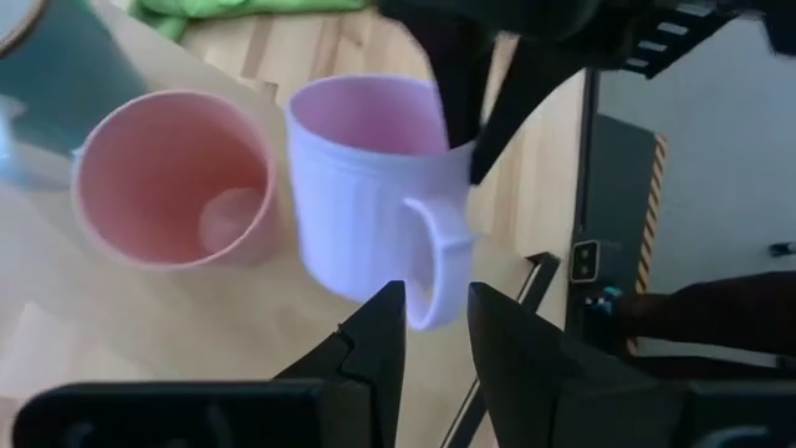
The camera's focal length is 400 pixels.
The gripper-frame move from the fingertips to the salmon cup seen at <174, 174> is 13.4 cm to the left, 0.9 cm up and 11.7 cm forward.
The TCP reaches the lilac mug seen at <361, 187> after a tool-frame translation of 2.5 cm to the left, 1.9 cm up and 5.0 cm forward.
